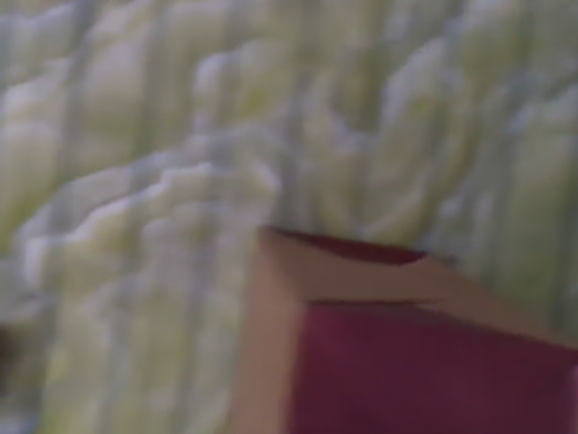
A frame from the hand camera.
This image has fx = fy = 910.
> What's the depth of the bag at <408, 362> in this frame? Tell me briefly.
From the lens, the bag at <408, 362> is about 28.8 cm away.
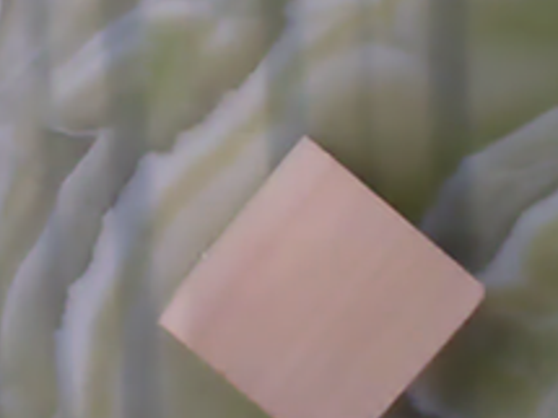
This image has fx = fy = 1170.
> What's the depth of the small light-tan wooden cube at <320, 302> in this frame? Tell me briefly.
From the lens, the small light-tan wooden cube at <320, 302> is about 24.6 cm away.
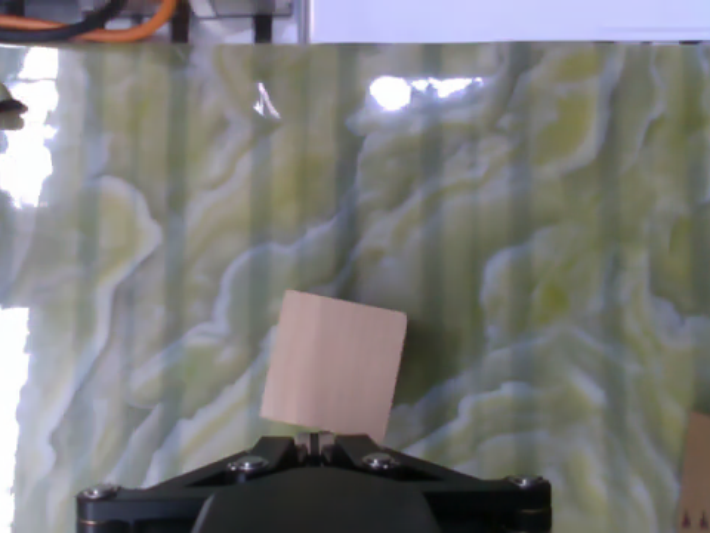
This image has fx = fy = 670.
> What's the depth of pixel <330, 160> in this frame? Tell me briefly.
From the lens, pixel <330, 160> is about 31.0 cm away.
